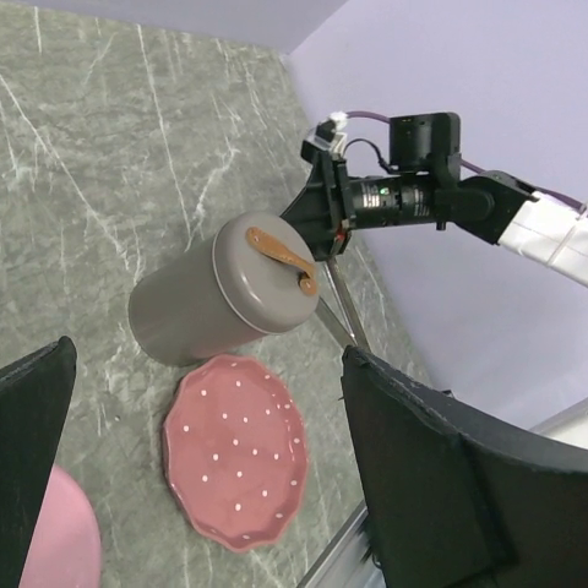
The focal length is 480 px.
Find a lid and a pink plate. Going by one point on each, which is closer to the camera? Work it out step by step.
Lid: at (261, 290), depth ≈ 38.3 cm
Pink plate: at (234, 447), depth ≈ 50.6 cm
Depths: 38.3 < 50.6
Answer: lid
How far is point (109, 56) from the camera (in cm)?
58.6
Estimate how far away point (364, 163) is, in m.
0.883
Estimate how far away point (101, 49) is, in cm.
58.0
